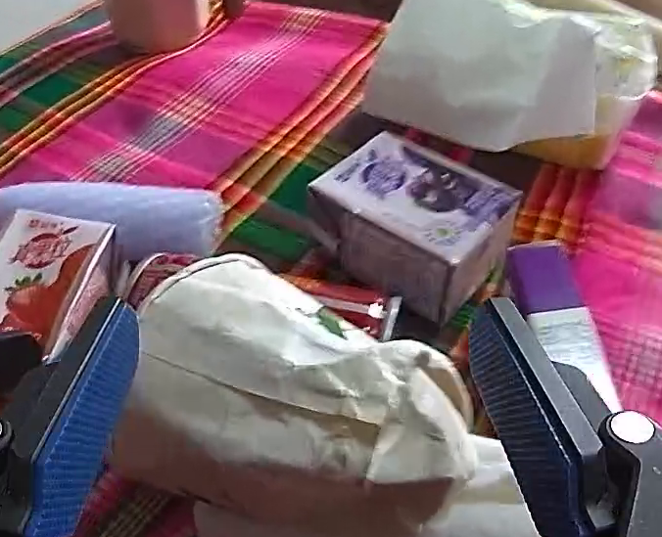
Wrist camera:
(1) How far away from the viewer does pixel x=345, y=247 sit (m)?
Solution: Maybe 0.243 m.
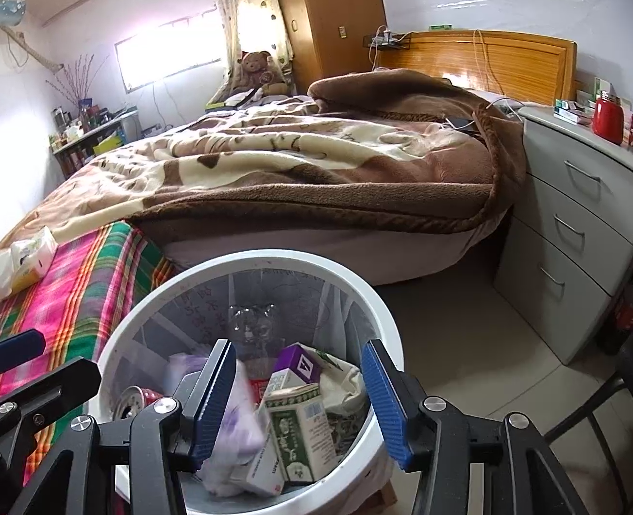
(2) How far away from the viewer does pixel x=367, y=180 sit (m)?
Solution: Maybe 0.594 m.
